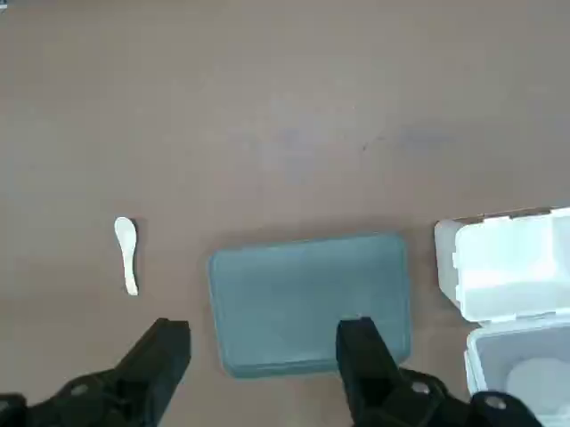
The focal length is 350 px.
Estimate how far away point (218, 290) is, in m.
0.624
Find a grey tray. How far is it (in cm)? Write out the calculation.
Pixel: (306, 297)
Endpoints: (213, 316), (410, 296)
Apparent size = sqrt((410 - 213)^2 + (316 - 296)^2) = 198 px
True size: about 35.7 cm
Depth = focal length * true size / apparent size = 350 * 35.7 / 198 = 63.1 cm
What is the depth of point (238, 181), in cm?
60.2
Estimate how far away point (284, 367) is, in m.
0.639
